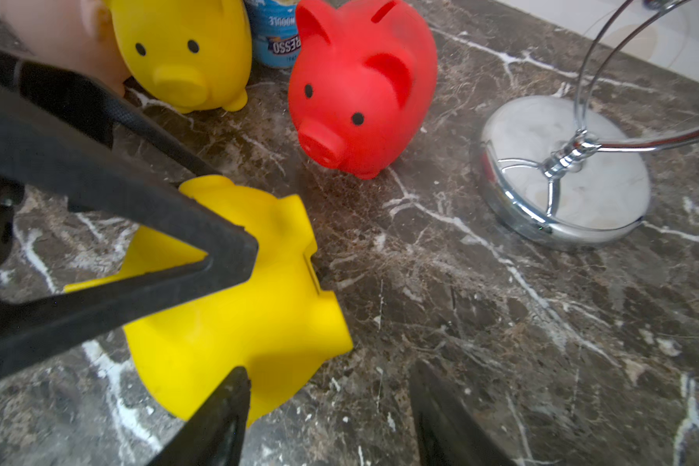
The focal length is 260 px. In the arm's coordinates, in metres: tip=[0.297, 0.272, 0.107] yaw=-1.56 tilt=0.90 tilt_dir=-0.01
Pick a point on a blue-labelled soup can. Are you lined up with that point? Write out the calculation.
Blue-labelled soup can: pixel (277, 42)
Spot straight below the gripper: (327, 371)
Gap right in the picture: about -0.052 m
Gap up in the picture: about 0.273 m
Picture right, in the arm's axes = (cos(yaw), sin(yaw)) = (cos(-1.56), sin(-1.56)) = (0.011, -1.000)
Picture up, in the arm's axes = (-sin(yaw), cos(yaw)) = (1.000, 0.011)
Move = gap right * picture right + gap up * picture up = -0.052 * (0.011, -1.000) + 0.273 * (1.000, 0.011) = (0.272, 0.055) m
New position = tip + move = (0.297, 0.272) + (0.272, 0.055) = (0.569, 0.327) m
Distance to move = sqrt(0.272^2 + 0.055^2) = 0.278 m
Lined up (within 0.02 m)? 0.278 >= 0.02, so no
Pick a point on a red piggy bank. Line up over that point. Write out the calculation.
Red piggy bank: pixel (362, 83)
Spot straight below the gripper: (327, 371)
Gap right in the picture: about 0.019 m
Gap up in the picture: about 0.144 m
Picture right, in the arm's axes = (cos(yaw), sin(yaw)) = (cos(-1.56), sin(-1.56)) = (0.011, -1.000)
Picture up, in the arm's axes = (-sin(yaw), cos(yaw)) = (1.000, 0.011)
Move = gap right * picture right + gap up * picture up = 0.019 * (0.011, -1.000) + 0.144 * (1.000, 0.011) = (0.144, -0.017) m
New position = tip + move = (0.297, 0.272) + (0.144, -0.017) = (0.441, 0.255) m
Distance to move = sqrt(0.144^2 + (-0.017)^2) = 0.145 m
Already lined up (within 0.02 m)? 0.145 >= 0.02, so no
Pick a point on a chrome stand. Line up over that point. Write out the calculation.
Chrome stand: pixel (567, 188)
Spot straight below the gripper: (327, 371)
Gap right in the picture: about 0.197 m
Gap up in the picture: about 0.128 m
Picture right, in the arm's axes = (cos(yaw), sin(yaw)) = (cos(-1.56), sin(-1.56)) = (0.011, -1.000)
Picture up, in the arm's axes = (-sin(yaw), cos(yaw)) = (1.000, 0.011)
Move = gap right * picture right + gap up * picture up = 0.197 * (0.011, -1.000) + 0.128 * (1.000, 0.011) = (0.130, -0.196) m
New position = tip + move = (0.297, 0.272) + (0.130, -0.196) = (0.427, 0.076) m
Distance to move = sqrt(0.130^2 + (-0.196)^2) = 0.235 m
Already lined up (within 0.02 m)? 0.235 >= 0.02, so no
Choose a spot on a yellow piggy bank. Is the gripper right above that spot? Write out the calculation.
Yellow piggy bank: pixel (183, 41)
Spot straight below the gripper: (327, 371)
Gap right in the picture: about -0.103 m
Gap up in the picture: about 0.194 m
Picture right, in the arm's axes = (cos(yaw), sin(yaw)) = (cos(-1.56), sin(-1.56)) = (0.011, -1.000)
Picture up, in the arm's axes = (-sin(yaw), cos(yaw)) = (1.000, 0.011)
Move = gap right * picture right + gap up * picture up = -0.103 * (0.011, -1.000) + 0.194 * (1.000, 0.011) = (0.193, 0.105) m
New position = tip + move = (0.297, 0.272) + (0.193, 0.105) = (0.490, 0.377) m
Distance to move = sqrt(0.193^2 + 0.105^2) = 0.220 m
Lined up (within 0.02 m)? 0.220 >= 0.02, so no
